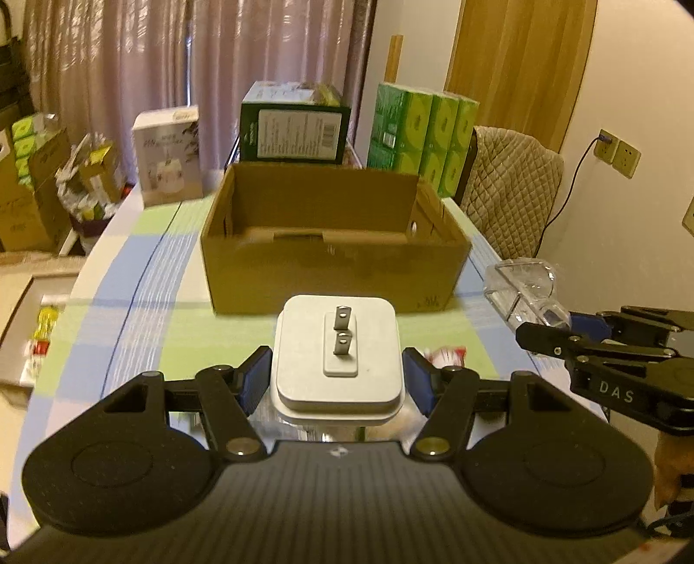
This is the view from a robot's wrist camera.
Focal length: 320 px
(1) Please compute the straight-line distance between the surface at (x=306, y=465) and the surface at (x=358, y=468).
Solution: 0.010 metres
(2) Where along the depth axis is the surface at (x=415, y=305), counting from the camera?
A. 0.449 metres
B. 0.696 metres
Solution: A
(3) how far the surface at (x=229, y=70) from the surface at (x=215, y=67)
A. 0.014 metres
B. 0.007 metres
C. 0.031 metres
D. 0.066 metres
Solution: D
(4) From this vantage point, how far off is the surface at (x=420, y=456)?
A. 0.096 metres
B. 0.161 metres
C. 0.057 metres
Solution: C
(5) Distance of the surface at (x=306, y=465) from the lens?
A. 0.054 metres
B. 0.029 metres
Solution: A
(6) Is the surface at (x=358, y=468) set back farther from the camera than the surface at (x=73, y=155)?
A. No
B. Yes
Solution: A
